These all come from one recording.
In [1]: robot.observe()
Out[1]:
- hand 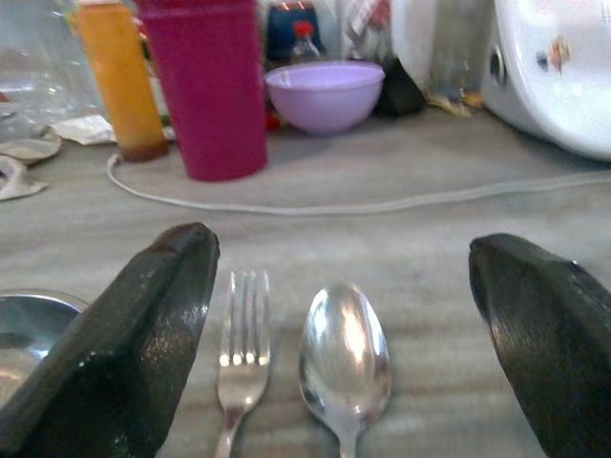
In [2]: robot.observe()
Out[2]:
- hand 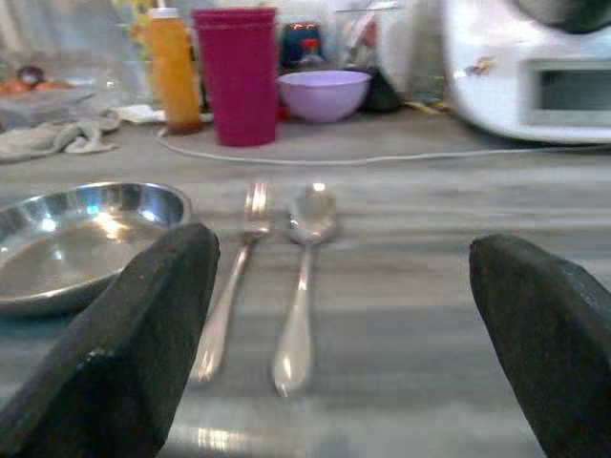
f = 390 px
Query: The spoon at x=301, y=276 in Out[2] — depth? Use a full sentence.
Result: The spoon at x=301, y=276 in Out[2] sits 25.2 centimetres from the camera.
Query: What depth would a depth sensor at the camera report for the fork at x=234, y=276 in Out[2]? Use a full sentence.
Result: In camera coordinates, the fork at x=234, y=276 in Out[2] has a depth of 25.4 centimetres.
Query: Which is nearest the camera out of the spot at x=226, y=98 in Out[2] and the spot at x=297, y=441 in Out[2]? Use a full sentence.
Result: Comparing the spot at x=226, y=98 in Out[2] with the spot at x=297, y=441 in Out[2], the nearer to the camera is the spot at x=297, y=441 in Out[2].
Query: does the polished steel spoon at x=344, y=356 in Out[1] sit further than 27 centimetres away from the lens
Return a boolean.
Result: False
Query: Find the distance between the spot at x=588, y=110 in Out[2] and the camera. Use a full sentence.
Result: The z-distance from the camera to the spot at x=588, y=110 in Out[2] is 43.1 centimetres.
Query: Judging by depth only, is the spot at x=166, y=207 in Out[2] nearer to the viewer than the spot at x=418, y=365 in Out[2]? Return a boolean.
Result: False
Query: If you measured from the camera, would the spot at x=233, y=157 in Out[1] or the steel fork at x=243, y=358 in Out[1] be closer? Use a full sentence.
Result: Between the spot at x=233, y=157 in Out[1] and the steel fork at x=243, y=358 in Out[1], the one that comes first in depth is the steel fork at x=243, y=358 in Out[1].
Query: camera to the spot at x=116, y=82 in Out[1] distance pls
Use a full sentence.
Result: From the lens, the spot at x=116, y=82 in Out[1] is about 39.0 centimetres away.
